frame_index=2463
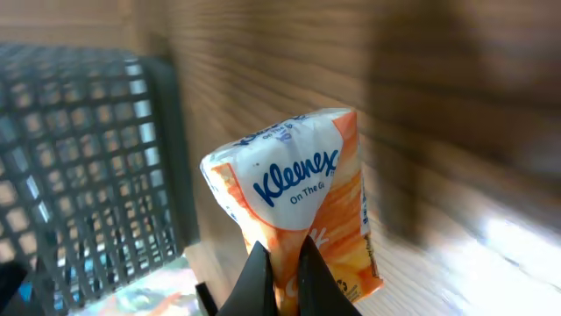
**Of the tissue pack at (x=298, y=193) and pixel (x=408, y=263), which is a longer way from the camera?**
Pixel (x=408, y=263)

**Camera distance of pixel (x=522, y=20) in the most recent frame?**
7.1 cm

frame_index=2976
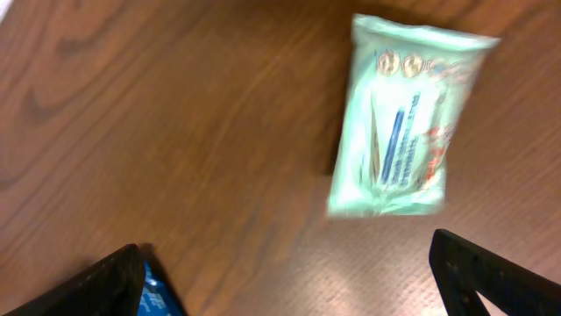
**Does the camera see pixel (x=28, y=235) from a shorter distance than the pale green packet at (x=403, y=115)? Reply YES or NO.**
NO

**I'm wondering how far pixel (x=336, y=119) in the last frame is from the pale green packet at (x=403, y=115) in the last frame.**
5.0 cm

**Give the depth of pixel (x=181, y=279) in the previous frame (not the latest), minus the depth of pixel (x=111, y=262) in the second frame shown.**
90.9 cm

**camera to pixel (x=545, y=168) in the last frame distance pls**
19.6 cm

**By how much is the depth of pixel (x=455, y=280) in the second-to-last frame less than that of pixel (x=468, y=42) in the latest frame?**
7.7 cm

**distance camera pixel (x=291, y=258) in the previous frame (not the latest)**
8.1 cm

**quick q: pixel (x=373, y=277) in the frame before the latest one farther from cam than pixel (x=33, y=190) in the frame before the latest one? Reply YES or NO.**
NO

